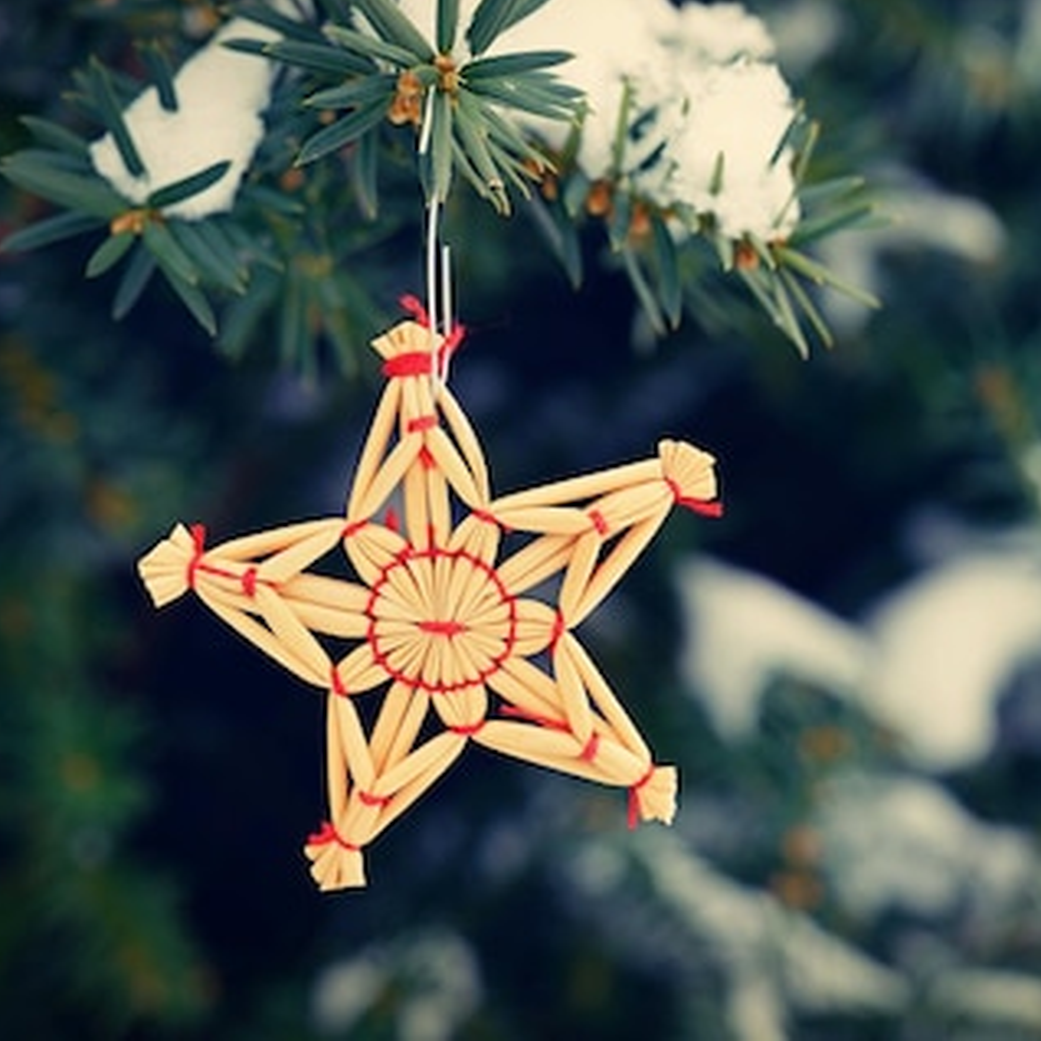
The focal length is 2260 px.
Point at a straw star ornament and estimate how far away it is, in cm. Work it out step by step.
Pixel: (446, 607)
Opposite edges: (152, 600), (715, 509)
Size in pixels = sqrt((715 - 152)^2 + (600 - 509)^2) = 570 px
True size ≈ 7.2 cm
Depth = focal length * true size / size in pixels = 2260 * 7.2 / 570 = 28.5 cm
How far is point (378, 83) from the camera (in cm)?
26.9
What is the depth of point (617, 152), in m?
0.299
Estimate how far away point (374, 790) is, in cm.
28.5
